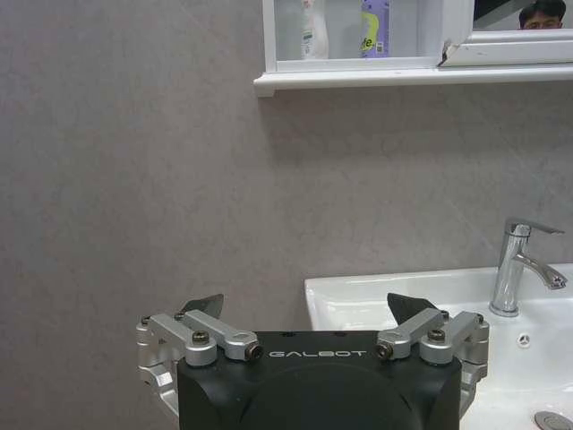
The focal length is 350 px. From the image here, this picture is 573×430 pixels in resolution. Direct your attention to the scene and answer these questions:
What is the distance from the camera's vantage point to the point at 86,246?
692mm

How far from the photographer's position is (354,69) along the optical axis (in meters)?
0.558

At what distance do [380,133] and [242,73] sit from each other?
0.926ft

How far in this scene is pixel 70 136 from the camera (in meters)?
0.647

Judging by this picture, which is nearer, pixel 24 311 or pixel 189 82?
pixel 189 82

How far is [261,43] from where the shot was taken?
2.087ft

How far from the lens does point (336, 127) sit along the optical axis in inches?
26.38

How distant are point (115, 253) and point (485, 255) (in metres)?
0.764

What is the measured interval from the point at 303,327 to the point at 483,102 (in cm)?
57.7

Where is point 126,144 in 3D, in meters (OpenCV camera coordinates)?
(-0.300, -0.140, 0.656)

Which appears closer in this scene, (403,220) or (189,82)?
(189,82)

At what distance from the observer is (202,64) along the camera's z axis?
63.4 cm

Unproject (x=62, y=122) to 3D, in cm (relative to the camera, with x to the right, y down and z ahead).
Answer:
(-41.2, -17.8, 64.1)

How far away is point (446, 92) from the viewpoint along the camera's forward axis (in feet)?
2.183

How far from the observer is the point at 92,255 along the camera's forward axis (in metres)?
0.697

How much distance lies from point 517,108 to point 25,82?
2.998ft

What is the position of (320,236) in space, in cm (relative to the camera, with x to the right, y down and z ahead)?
(6.7, 3.3, 71.6)

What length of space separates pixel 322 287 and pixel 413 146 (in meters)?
0.328

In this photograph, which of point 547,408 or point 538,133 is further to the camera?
point 538,133

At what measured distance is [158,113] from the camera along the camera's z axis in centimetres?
64.8

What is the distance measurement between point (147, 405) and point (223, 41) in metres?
0.773
